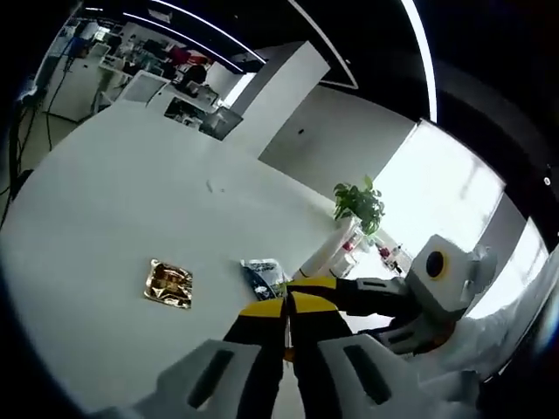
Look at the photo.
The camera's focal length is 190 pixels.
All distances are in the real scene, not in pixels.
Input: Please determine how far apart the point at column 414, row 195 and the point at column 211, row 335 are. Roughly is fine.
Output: 270 cm.
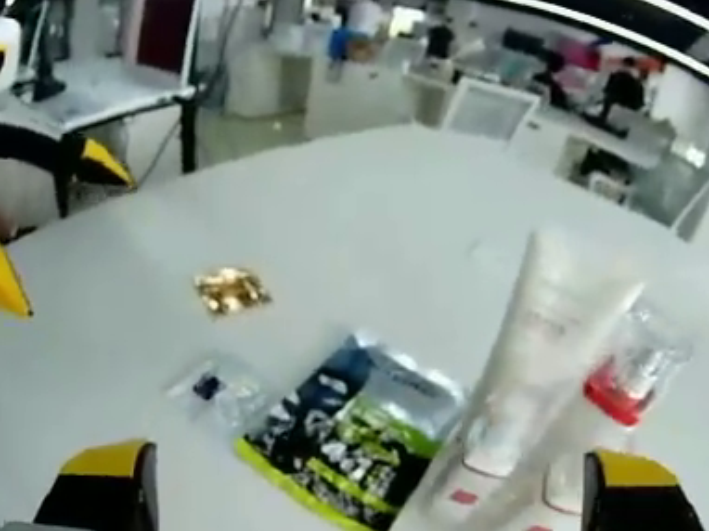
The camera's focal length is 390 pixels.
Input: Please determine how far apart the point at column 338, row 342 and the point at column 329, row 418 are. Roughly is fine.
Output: 9 cm.
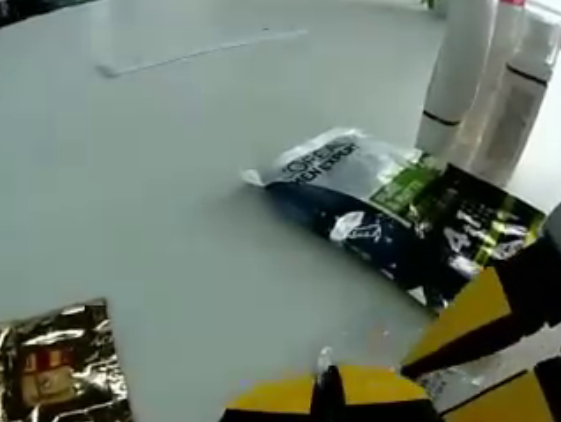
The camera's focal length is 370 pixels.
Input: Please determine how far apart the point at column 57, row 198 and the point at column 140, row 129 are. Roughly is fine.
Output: 8 cm.
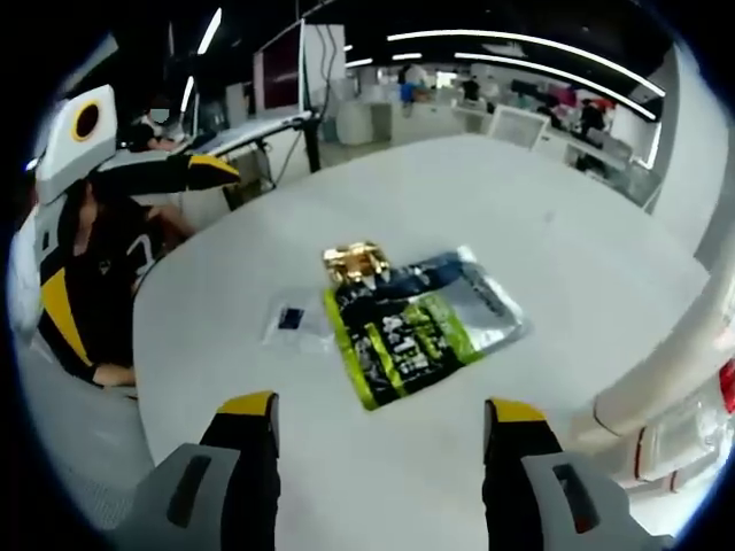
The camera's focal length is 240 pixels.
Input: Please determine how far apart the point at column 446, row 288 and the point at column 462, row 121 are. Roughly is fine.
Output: 243 cm.
